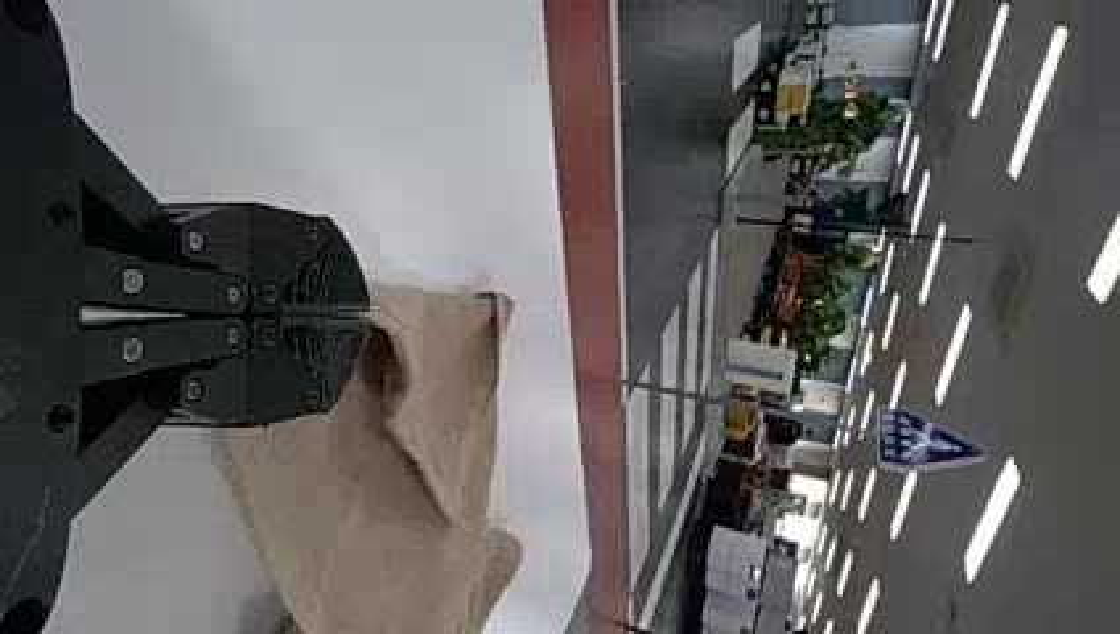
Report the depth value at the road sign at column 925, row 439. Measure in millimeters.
3012 mm or so.
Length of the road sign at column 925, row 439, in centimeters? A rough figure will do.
43 cm end to end.
